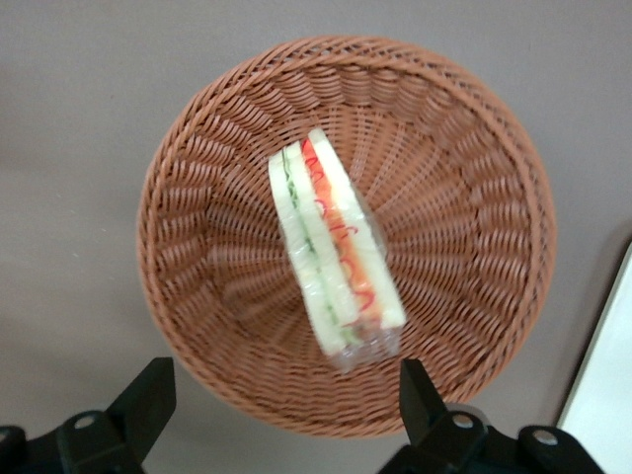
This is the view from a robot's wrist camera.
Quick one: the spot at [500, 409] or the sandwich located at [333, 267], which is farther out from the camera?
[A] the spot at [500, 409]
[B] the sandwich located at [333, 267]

[A]

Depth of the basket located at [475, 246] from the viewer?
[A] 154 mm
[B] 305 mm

[B]

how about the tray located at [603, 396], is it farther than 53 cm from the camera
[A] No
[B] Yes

[A]

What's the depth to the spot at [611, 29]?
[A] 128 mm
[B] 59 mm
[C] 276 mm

[C]

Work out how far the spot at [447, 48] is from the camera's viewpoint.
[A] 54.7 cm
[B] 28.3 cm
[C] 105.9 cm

[B]

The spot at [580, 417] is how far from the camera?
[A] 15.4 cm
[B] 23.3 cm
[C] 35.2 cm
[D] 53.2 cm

[C]

